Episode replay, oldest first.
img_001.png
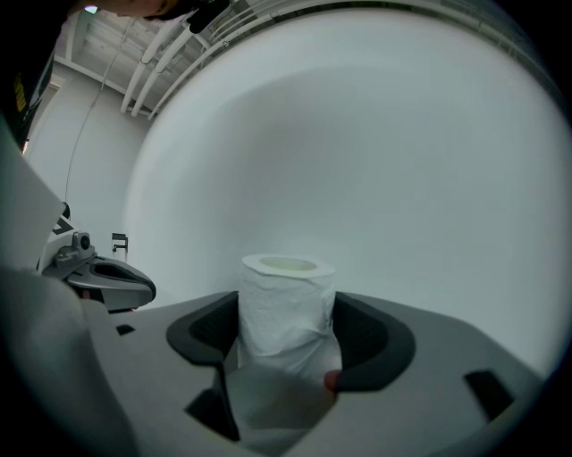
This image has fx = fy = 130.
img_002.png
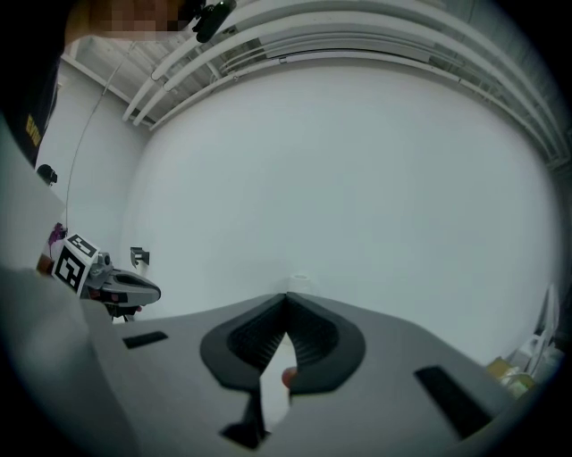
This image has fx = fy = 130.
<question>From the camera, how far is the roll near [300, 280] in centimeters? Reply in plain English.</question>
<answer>The roll near [300, 280] is at a depth of 38.9 centimeters.</answer>
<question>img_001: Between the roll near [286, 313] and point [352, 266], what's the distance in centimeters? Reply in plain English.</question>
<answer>The distance separating the roll near [286, 313] and point [352, 266] is roughly 7.8 centimeters.</answer>
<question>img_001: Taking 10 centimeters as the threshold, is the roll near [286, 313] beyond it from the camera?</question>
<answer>No.</answer>
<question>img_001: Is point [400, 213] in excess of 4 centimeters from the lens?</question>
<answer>Yes.</answer>
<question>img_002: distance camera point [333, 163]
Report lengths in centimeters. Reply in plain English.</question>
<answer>The distance between the camera and point [333, 163] comes out to 42.2 centimeters.</answer>
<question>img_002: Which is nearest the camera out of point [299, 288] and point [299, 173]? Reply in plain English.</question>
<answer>Between point [299, 173] and point [299, 288], the nearer to the camera turns out to be point [299, 288].</answer>
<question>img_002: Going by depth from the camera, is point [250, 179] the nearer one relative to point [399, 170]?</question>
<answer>No.</answer>
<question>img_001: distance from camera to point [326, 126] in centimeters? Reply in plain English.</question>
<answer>The camera depth at point [326, 126] is 13.4 centimeters.</answer>
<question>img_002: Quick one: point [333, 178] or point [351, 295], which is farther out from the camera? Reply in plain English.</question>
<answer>Of point [351, 295] and point [333, 178], the camera is farther from point [333, 178].</answer>
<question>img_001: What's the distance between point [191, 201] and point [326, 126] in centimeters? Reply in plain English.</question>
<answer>The straight-line distance between point [191, 201] and point [326, 126] is 25.1 centimeters.</answer>
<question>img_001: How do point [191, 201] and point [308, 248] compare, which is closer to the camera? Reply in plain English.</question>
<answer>Weighing point [191, 201] against point [308, 248] for camera distance, the nearer is point [308, 248].</answer>
